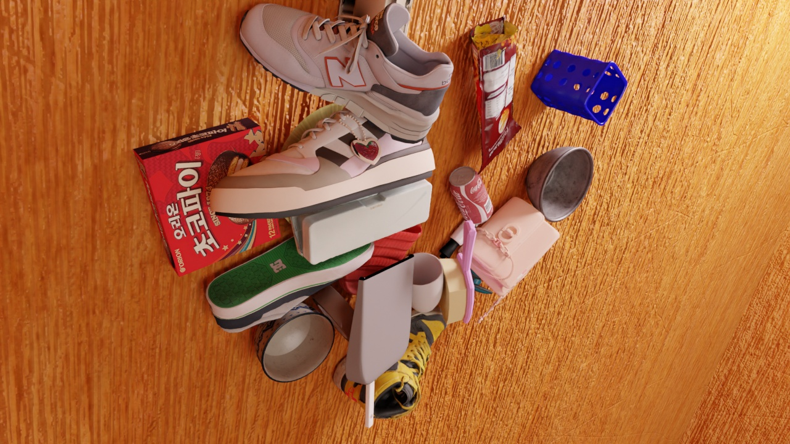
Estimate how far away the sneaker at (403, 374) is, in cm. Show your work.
Opposite edges: (337, 386), (445, 321)
Real span parallel to the image plane: about 21.5 cm
Apparent span = sqrt((445 - 337)^2 + (386 - 321)^2) = 126 px
Focal length: about 570 px
Depth = focal length * real span / apparent span = 570 * 21.5 / 126 = 97.3 cm
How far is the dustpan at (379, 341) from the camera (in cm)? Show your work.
Opposite edges: (394, 264), (368, 428)
Real span parallel to the image plane: about 24.6 cm
Apparent span = sqrt((394 - 368)^2 + (428 - 264)^2) = 166 px
Depth = focal length * real span / apparent span = 570 * 24.6 / 166 = 84.5 cm
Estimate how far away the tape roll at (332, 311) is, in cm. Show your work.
Opposite edges: (313, 295), (349, 337)
Real span parallel to the image plane: about 8.3 cm
Apparent span = sqrt((349 - 313)^2 + (337 - 295)^2) = 55 px
Depth = focal length * real span / apparent span = 570 * 8.3 / 55 = 86.0 cm
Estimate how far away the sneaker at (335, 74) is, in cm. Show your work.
Opposite edges: (244, 16), (439, 111)
Real span parallel to the image plane: about 23.2 cm
Apparent span = sqrt((439 - 244)^2 + (111 - 16)^2) = 217 px
Depth = focal length * real span / apparent span = 570 * 23.2 / 217 = 60.9 cm
